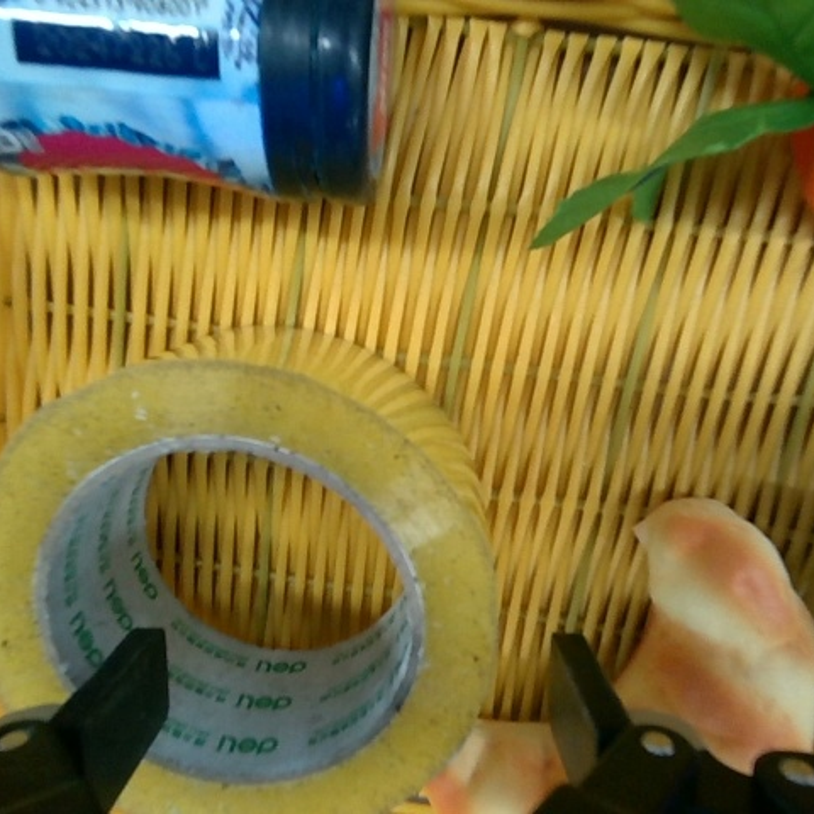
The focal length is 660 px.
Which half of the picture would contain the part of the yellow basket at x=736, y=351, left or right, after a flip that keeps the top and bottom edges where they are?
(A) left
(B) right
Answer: (A) left
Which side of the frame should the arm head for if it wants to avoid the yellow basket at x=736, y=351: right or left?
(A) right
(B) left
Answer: (B) left
